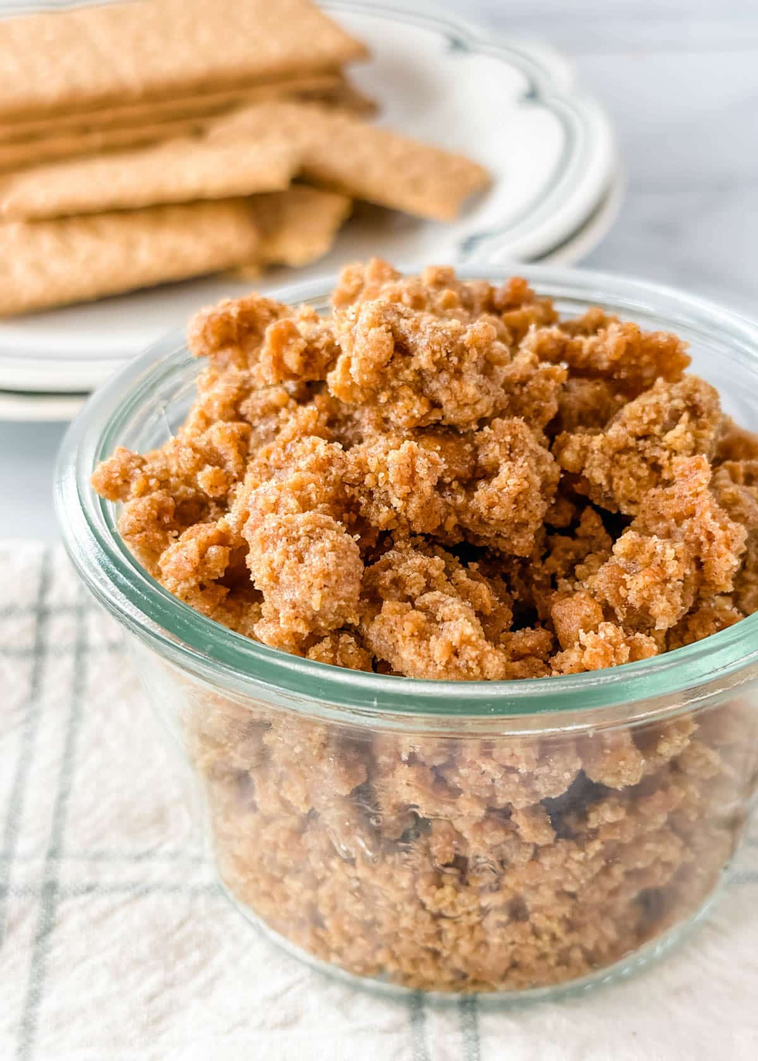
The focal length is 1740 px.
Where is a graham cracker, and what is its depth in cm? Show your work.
Location: (362, 157)
Edges: (213, 119), (483, 187)
Apparent span = sqrt((483 - 213)**2 + (187 - 119)**2) = 278 px
Physical span ~ 5.9 cm
Depth = focal length * physical span / apparent span = 1740 * 5.9 / 278 = 36.9 cm
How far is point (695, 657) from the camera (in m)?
0.221
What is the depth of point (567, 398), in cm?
23.9
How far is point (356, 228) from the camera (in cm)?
37.0
